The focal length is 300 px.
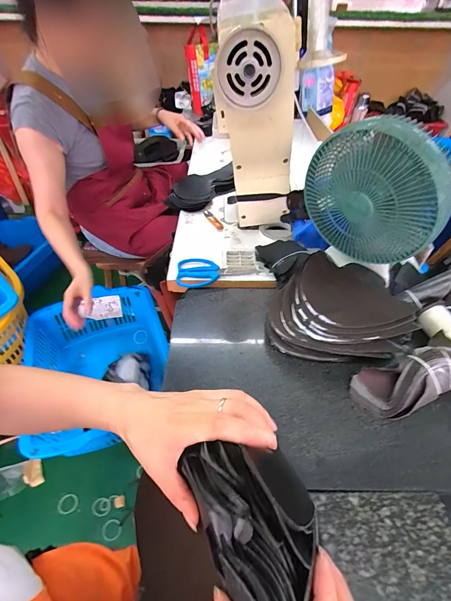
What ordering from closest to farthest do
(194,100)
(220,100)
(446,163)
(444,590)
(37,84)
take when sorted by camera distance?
(444,590) → (446,163) → (220,100) → (37,84) → (194,100)

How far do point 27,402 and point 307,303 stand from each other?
0.391 metres

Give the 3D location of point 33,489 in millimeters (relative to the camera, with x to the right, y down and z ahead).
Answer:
(-688, 676, 1063)

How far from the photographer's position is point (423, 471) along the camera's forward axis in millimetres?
381

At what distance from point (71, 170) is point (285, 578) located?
1155 mm

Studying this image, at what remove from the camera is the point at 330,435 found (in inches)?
16.19

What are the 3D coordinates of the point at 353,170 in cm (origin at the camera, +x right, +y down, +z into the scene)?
(20.1, -20.4, 46.4)

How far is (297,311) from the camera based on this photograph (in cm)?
48.0

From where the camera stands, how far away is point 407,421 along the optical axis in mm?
425

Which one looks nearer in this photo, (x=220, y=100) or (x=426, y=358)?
(x=426, y=358)

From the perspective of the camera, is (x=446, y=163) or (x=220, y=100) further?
(x=220, y=100)

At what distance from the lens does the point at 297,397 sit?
45.1cm

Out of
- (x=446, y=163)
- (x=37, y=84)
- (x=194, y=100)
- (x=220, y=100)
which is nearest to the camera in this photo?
(x=446, y=163)

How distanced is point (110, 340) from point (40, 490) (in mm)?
572

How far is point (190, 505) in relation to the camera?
0.247 metres

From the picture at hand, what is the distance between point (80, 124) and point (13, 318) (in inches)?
24.91

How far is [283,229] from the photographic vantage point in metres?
0.817

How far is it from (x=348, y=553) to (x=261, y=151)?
686 millimetres

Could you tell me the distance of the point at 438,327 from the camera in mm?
499

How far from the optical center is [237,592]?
8.69 inches

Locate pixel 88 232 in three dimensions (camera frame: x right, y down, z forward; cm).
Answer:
(-53.0, -26.5, 114.9)

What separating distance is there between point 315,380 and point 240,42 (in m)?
0.559
